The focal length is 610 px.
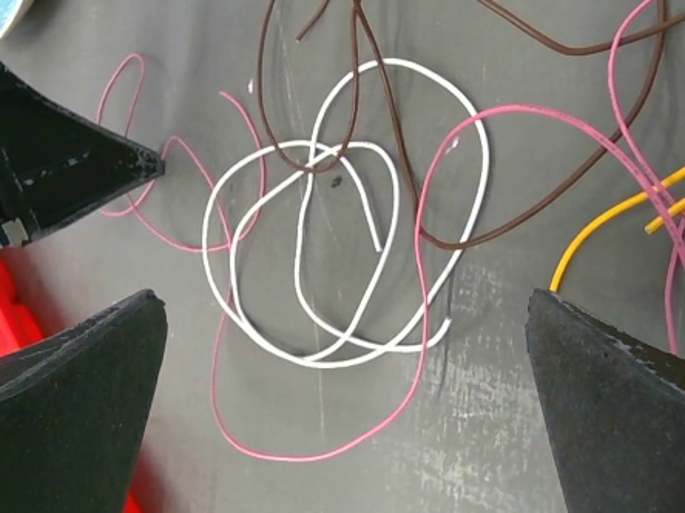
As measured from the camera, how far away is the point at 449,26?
0.194 meters

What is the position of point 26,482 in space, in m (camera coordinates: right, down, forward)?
(-0.045, 0.032, 0.089)

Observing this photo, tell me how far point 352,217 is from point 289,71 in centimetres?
7.3

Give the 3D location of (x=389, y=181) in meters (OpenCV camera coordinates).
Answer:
(0.017, -0.027, 0.211)

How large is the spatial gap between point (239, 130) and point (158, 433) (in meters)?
0.161

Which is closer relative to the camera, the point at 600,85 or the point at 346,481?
the point at 600,85

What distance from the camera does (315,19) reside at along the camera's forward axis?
0.238 m

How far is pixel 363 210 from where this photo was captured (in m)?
0.219

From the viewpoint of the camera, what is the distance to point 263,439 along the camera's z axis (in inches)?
10.12

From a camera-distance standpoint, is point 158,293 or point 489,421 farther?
point 158,293

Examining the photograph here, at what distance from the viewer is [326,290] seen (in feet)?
0.762

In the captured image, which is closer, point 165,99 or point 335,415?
point 335,415

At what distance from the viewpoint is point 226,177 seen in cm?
27.1

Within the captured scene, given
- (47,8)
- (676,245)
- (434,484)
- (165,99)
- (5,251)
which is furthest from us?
(5,251)

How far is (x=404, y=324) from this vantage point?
206mm

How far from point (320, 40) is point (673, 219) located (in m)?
0.149

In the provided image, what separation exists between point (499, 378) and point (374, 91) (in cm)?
10.8

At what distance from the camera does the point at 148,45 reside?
33.1cm

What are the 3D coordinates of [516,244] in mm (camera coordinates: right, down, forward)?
(51, -4, 178)

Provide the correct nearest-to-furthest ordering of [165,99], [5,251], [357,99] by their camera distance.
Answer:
[357,99]
[165,99]
[5,251]

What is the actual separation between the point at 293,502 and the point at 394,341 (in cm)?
8.6

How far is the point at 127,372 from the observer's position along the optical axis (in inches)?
4.93

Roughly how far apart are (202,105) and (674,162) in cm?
21.6
